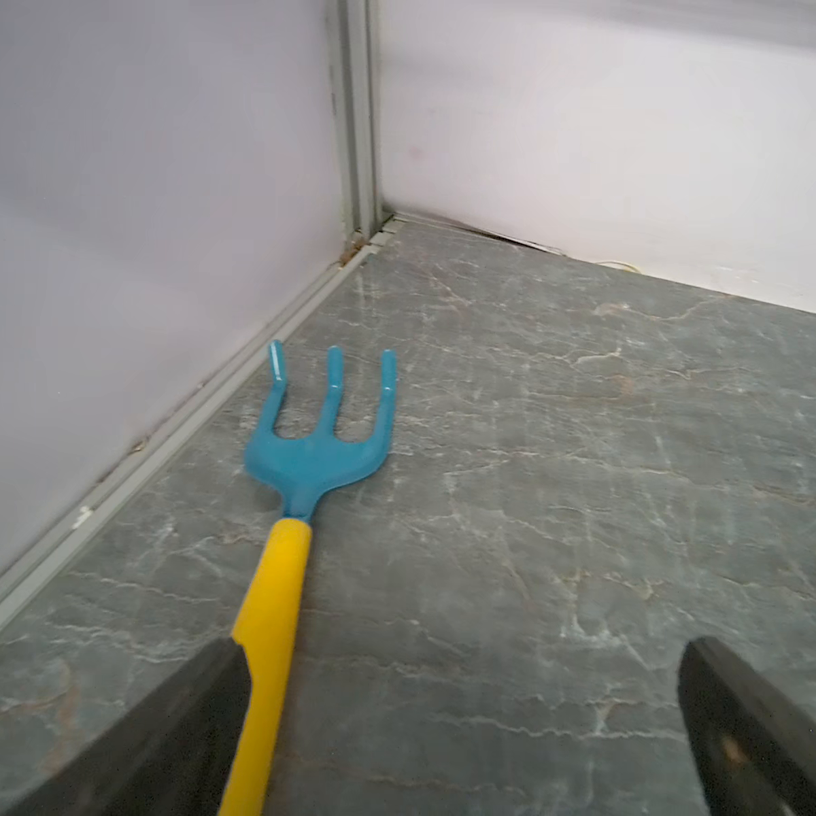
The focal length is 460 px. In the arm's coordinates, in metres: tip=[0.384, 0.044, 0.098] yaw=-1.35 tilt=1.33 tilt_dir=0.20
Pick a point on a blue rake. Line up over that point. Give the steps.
Blue rake: pixel (319, 453)
Going straight down, the gripper lands at: (435, 777)
Offset right in the picture ≈ -0.064 m
Offset up in the picture ≈ 0.122 m
Picture right, in the arm's axes = (cos(yaw), sin(yaw)) = (cos(-1.35), sin(-1.35)) = (0.219, -0.976)
Picture up, in the arm's axes = (-sin(yaw), cos(yaw)) = (0.976, 0.219)
Move = offset right · picture right + offset up · picture up = -0.064 · (0.219, -0.976) + 0.122 · (0.976, 0.219) = (0.105, 0.089) m
Goal = tip + move = (0.384, 0.044) + (0.105, 0.089) = (0.489, 0.133) m
Length of the move = √(0.105² + 0.089²) = 0.138 m
Lined up to begin with (within 0.02 m)? 0.138 ≥ 0.02, so no
